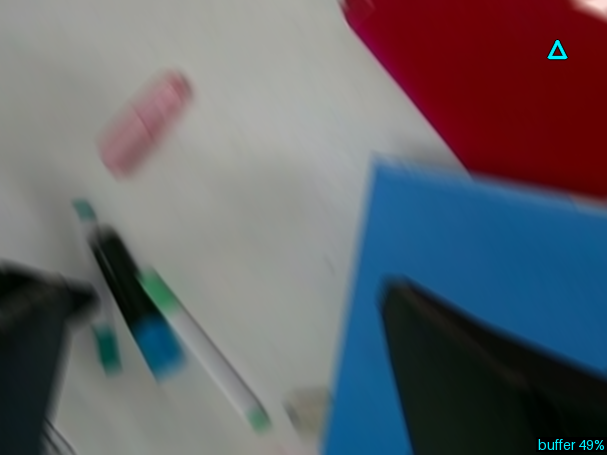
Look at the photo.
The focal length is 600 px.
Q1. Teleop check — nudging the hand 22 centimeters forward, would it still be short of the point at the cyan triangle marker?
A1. No.

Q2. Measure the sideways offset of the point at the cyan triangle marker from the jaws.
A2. Right by 13.7 centimeters.

